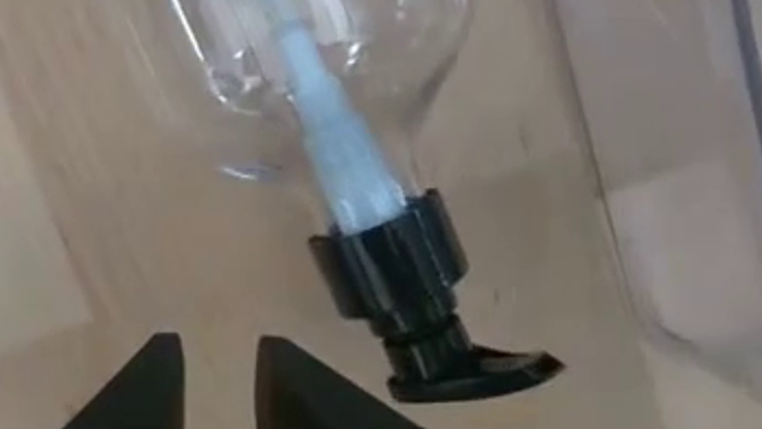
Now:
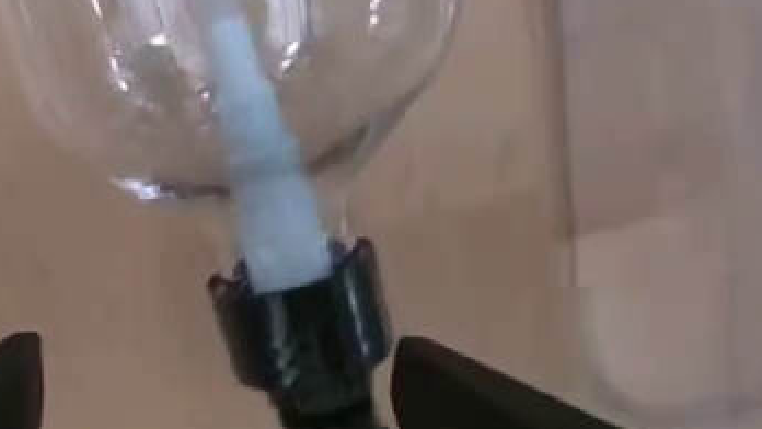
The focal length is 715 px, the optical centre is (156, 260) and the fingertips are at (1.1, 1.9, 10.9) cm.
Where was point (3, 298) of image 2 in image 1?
[116, 301]
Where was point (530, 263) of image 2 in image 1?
[570, 220]
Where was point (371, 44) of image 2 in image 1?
[403, 32]
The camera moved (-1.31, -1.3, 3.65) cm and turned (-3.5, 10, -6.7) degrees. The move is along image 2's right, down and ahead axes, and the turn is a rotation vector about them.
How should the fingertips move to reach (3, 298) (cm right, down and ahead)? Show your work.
Same point in image 1: (116, 301)
Lens distortion: small
With the camera's turn undone = (116, 301) rotated by (3.5, -10, 6.7) degrees = (-13, 245)
Disparity in y = 245 - 298 = -53 px
Pixels from centre = 245 - 260 = -15 px
Depth = (focal length × move down - pixels from centre × move ahead) / disparity = (715 × (-1.3) - (-15) × 3.65) / (-53) = (-929.5 - (-54.75)) / (-53) = -874.75 / (-53) = 16.5 cm
Right of the camera = (x - centre x) × depth / focal length = (3 - 156) × 16.5 / 715 = -3.5 cm
Down from the camera = (y - centre y) × depth / focal length = (298 - 260) × 16.5 / 715 = 0.9 cm
Offset = (right, down, depth) - fingertips = (-3.5, 0.9, 16.5) - (1.1, 1.9, 10.9) = (-4.6, -1.0, 5.6) cm
Would the fingertips close on that exact spot? no
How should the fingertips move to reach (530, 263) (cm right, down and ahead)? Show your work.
Same point in image 1: (570, 220)
Lens distortion: small
With the camera's turn undone = (570, 220) rotated by (3.5, -10, 6.7) degrees = (423, 219)
Disparity in x = 423 - 530 = -107 px
Pixels from centre = 423 - 156 = 267 px
Depth = (focal length × move right - pixels from centre × move ahead) / disparity = (715 × (-1.31) - 267 × 3.65) / (-107) = (-936.65 - 974.55) / (-107) = -1911.2 / (-107) = 17.9 cm
Right of the camera = (x - centre x) × depth / focal length = (530 - 156) × 17.9 / 715 = 9.4 cm
Down from the camera = (y - centre y) × depth / focal length = (263 - 260) × 17.9 / 715 = 0.1 cm
Offset = (right, down, depth) - fingertips = (9.4, 0.1, 17.9) - (1.1, 1.9, 10.9) = (8.3, -1.8, 7.0) cm
Would the fingertips close on that exact spot? no
